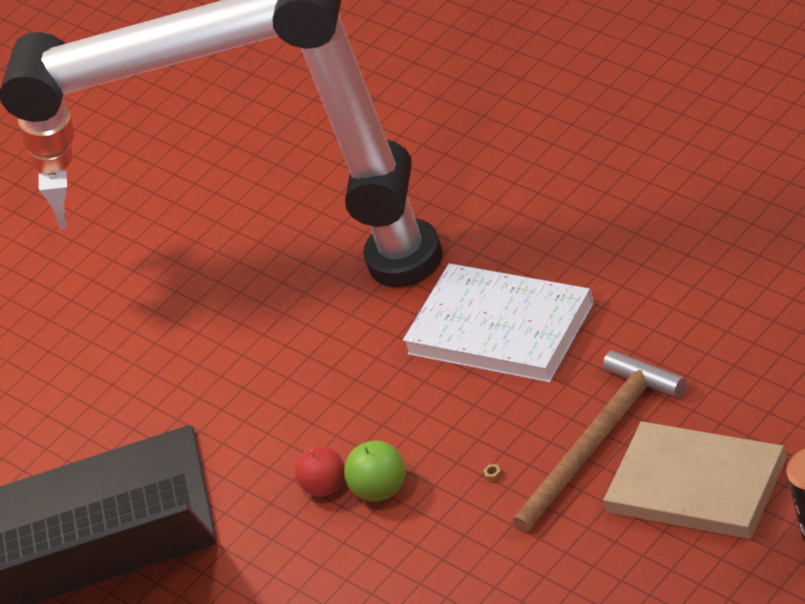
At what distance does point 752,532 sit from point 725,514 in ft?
0.125

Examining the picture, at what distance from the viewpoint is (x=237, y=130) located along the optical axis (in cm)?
418.1

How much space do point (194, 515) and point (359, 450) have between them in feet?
0.766

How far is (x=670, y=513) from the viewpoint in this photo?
345.4cm

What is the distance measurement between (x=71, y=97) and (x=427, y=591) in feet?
3.892

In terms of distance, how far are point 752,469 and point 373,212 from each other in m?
0.640

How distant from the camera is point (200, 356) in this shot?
3873 mm

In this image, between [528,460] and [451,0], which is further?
[451,0]

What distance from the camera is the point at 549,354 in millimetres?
3677

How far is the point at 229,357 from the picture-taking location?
385.8 cm

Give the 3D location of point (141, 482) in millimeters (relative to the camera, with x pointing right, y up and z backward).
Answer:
(-336, -232, -3721)

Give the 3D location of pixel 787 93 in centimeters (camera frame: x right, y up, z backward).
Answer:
(52.6, 28.5, -394.6)

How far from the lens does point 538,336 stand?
12.154ft

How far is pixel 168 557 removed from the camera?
3.623m

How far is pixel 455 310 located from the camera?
377.5cm

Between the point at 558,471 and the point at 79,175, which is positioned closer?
the point at 558,471

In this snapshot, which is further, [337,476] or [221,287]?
[221,287]
